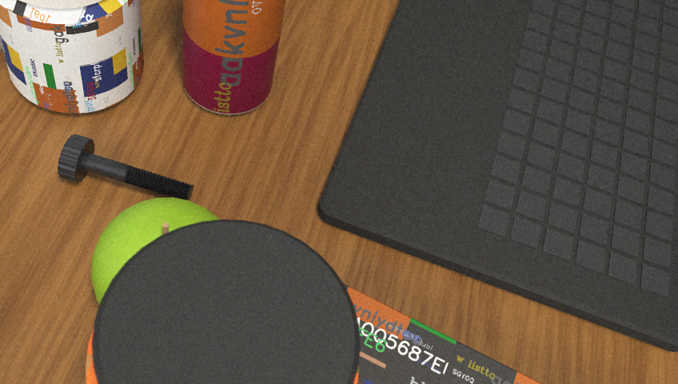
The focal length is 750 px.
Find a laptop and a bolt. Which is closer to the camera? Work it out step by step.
Laptop: at (526, 153), depth ~ 44.7 cm
Bolt: at (85, 162), depth ~ 38.4 cm
Depths: 38.4 < 44.7
Closer to the camera: bolt
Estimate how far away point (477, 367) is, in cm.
34.2
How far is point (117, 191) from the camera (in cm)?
39.6
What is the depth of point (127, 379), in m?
0.197
